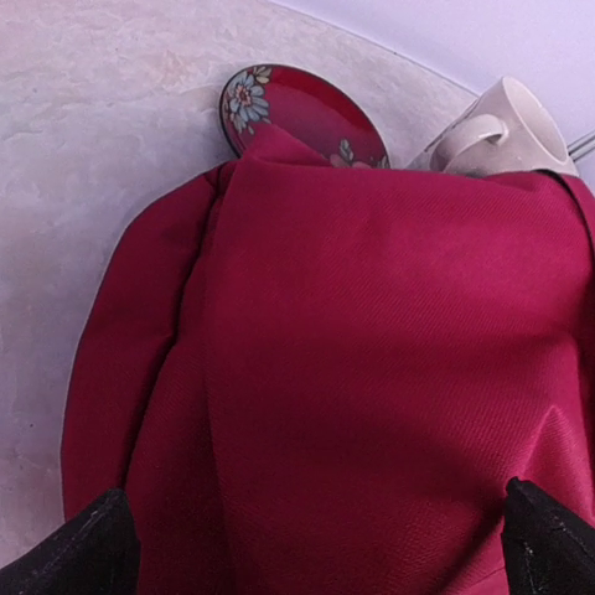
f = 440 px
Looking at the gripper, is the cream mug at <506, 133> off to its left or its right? With respect to the fingers, the cream mug at <506, 133> is located on the right.
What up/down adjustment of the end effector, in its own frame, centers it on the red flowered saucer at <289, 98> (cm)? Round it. The up/down move of the end effector in its own frame that lines it up with the red flowered saucer at <289, 98> is 9 cm up.
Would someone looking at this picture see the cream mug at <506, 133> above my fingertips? Yes.
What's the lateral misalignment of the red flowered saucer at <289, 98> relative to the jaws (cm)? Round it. Relative to the jaws, the side-to-side position of the red flowered saucer at <289, 98> is 2 cm to the left.
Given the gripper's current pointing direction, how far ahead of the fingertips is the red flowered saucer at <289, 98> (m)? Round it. For the fingertips to be even with the red flowered saucer at <289, 98>, the arm must advance 0.33 m.
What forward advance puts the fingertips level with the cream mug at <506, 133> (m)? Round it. Measured along the approach axis, the fingertips are short of the cream mug at <506, 133> by 0.27 m.
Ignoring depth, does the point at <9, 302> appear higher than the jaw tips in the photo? Yes.
